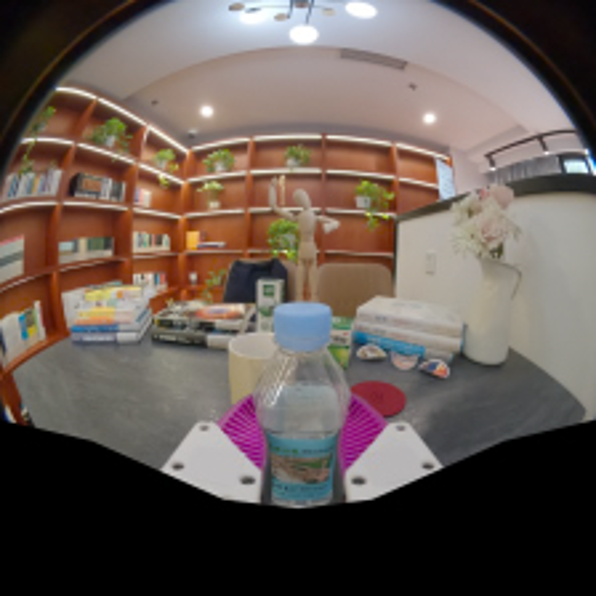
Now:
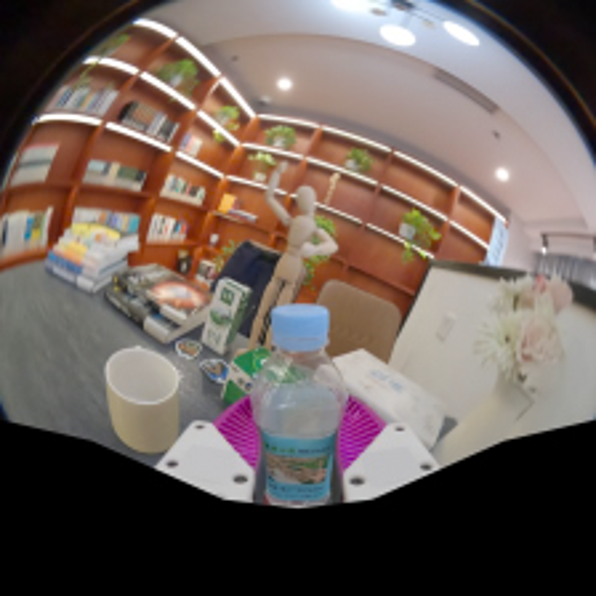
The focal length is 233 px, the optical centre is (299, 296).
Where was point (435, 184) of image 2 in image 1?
[372, 151]
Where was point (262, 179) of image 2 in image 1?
[216, 206]
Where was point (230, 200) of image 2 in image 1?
[194, 236]
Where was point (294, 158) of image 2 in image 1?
[238, 176]
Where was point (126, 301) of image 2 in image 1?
[179, 332]
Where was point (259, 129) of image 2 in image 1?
[196, 161]
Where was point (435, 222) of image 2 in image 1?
[384, 184]
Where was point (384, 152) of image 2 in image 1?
[317, 140]
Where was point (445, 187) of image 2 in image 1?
[382, 150]
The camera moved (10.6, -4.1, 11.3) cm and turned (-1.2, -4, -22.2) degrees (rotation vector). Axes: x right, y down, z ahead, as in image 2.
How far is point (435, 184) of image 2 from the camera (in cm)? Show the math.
Match in image 1: (372, 151)
Lens distortion: too large to triangulate
Estimated depth ≈ 203.6 cm
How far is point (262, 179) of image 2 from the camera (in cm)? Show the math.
Match in image 1: (216, 206)
Lens distortion: too large to triangulate
Estimated depth ≈ 231.4 cm
